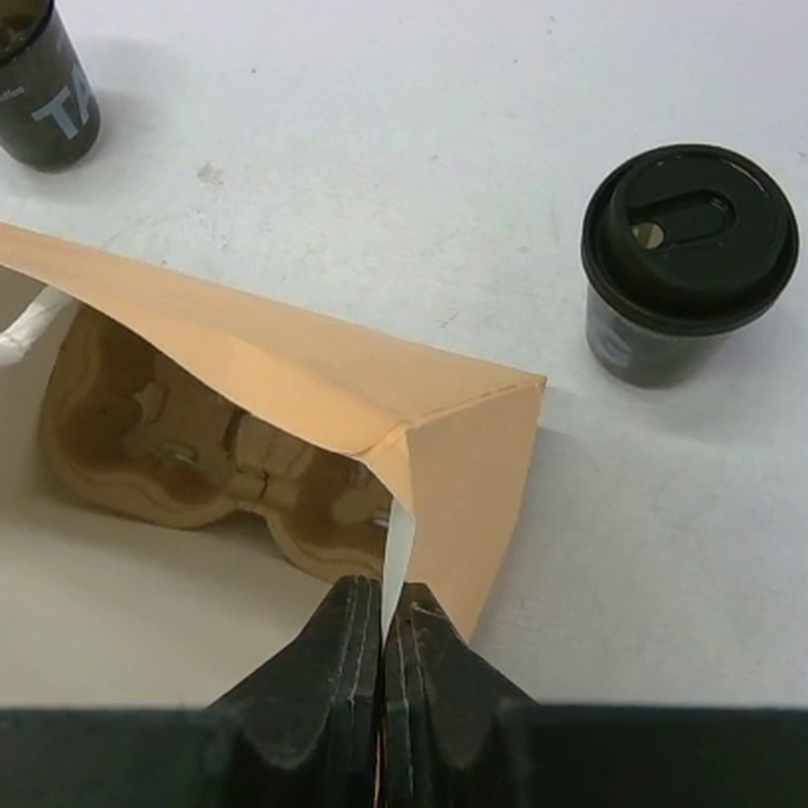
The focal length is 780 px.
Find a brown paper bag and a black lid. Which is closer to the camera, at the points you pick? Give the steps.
Brown paper bag: at (48, 483), depth: about 35.2 cm
Black lid: at (690, 230), depth: about 31.7 cm
Depths: 31.7 < 35.2
Closer: black lid
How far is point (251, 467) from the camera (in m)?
0.35
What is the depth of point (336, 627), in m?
0.11
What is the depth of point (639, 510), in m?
0.38
